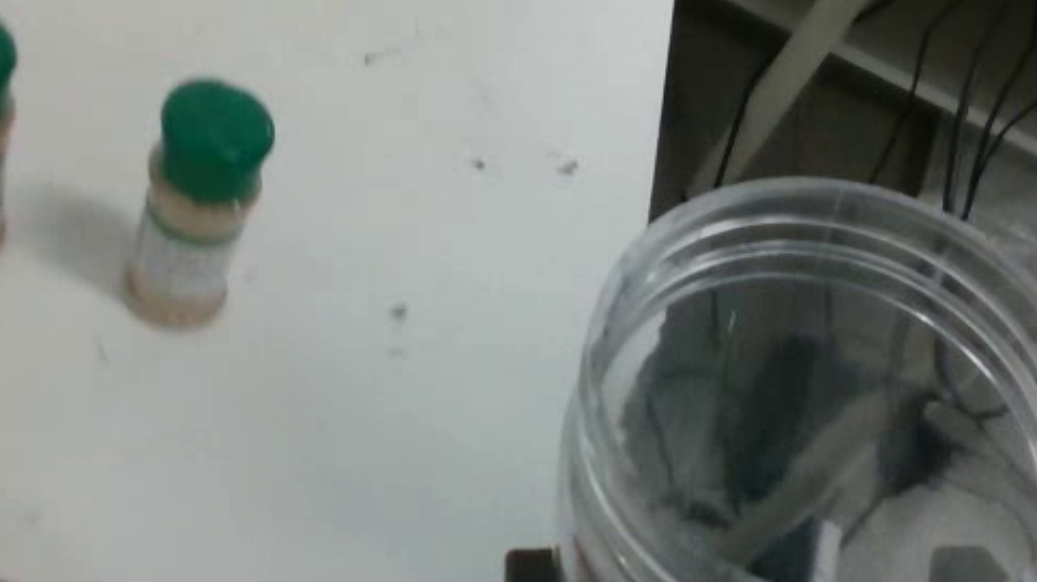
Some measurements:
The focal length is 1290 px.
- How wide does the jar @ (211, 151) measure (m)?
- 0.032m
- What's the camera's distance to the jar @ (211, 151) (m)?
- 0.414m
